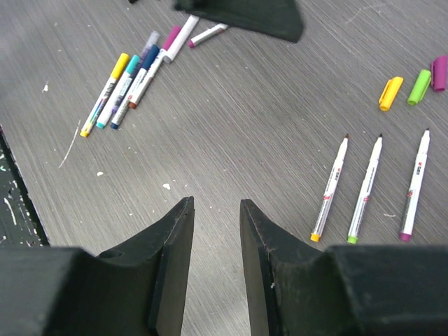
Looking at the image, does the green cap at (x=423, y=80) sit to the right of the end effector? yes
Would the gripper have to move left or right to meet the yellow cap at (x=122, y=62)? left
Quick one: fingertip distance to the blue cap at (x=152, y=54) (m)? 0.336 m
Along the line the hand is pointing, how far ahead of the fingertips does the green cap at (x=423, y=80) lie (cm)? 20.6 cm
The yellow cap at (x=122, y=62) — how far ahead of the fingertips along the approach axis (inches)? 12.3 in
